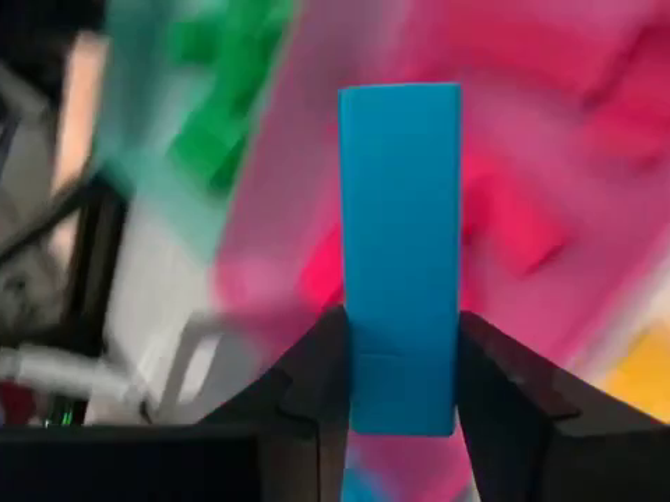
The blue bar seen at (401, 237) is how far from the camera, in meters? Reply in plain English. The z-distance from the camera to the blue bar seen at (401, 237) is 0.085 m.
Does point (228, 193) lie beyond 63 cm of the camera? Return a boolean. false
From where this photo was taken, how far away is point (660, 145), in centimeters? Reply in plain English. In this image, the depth of point (660, 145) is roughly 16.8 cm.
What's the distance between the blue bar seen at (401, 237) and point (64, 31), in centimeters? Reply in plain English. A string stretched from the blue bar seen at (401, 237) to point (64, 31) would measure 39.9 cm.
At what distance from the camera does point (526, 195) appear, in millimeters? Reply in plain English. From the lens, point (526, 195) is about 217 mm away.
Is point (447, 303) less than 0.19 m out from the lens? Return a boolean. true
